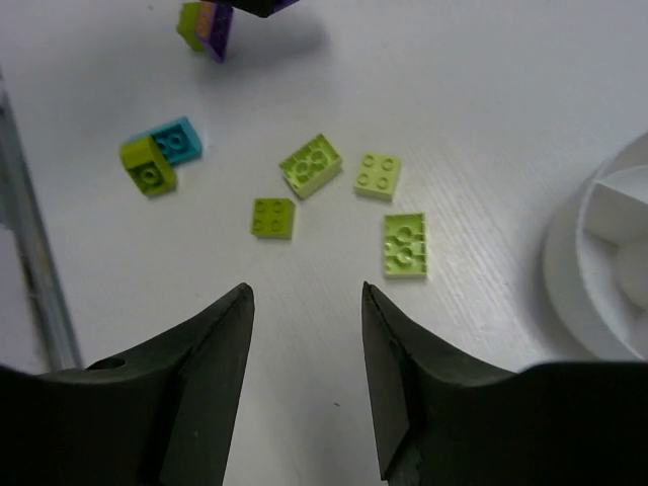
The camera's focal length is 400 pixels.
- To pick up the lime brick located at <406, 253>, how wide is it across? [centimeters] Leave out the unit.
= 3.1
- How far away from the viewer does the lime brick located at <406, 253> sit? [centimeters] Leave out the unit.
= 30.2
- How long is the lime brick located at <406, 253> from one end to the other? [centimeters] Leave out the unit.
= 4.8
